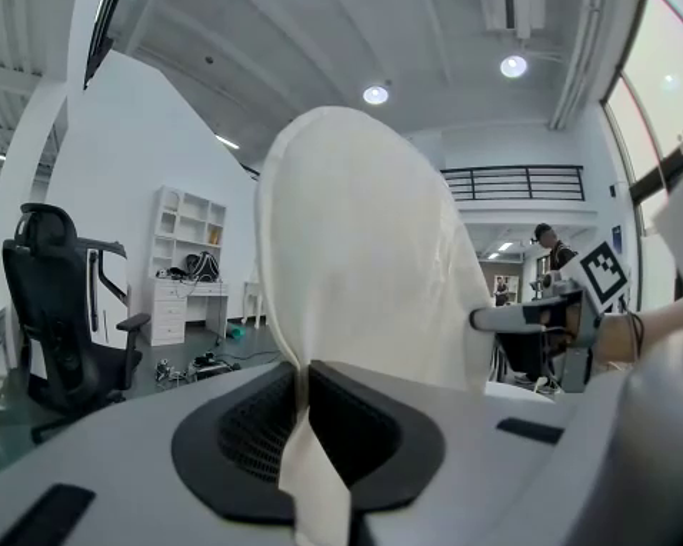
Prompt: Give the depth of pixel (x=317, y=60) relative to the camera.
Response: Pixel (x=317, y=60) sits about 3.516 m away.

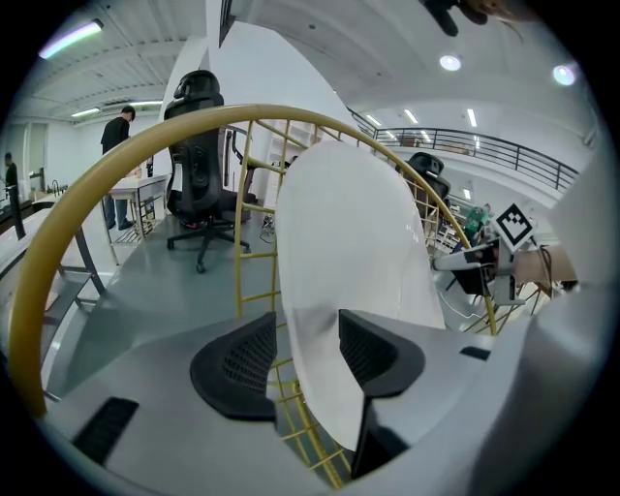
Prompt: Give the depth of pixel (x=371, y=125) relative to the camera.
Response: Pixel (x=371, y=125) sits about 4.452 m away.

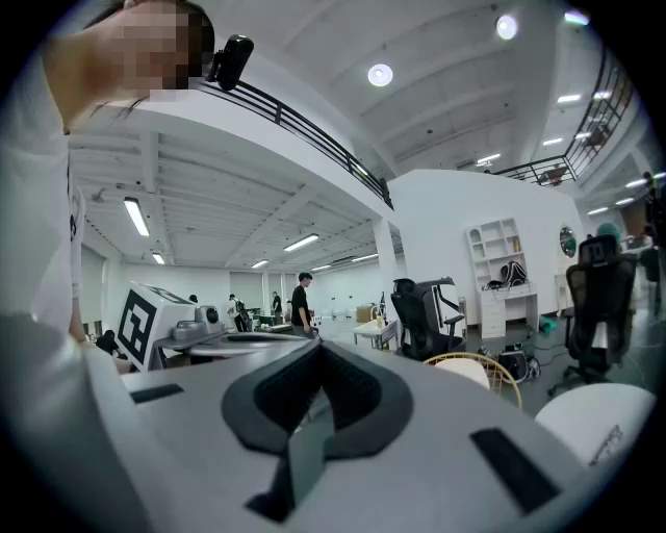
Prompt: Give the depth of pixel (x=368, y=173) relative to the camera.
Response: Pixel (x=368, y=173) sits about 3.206 m away.

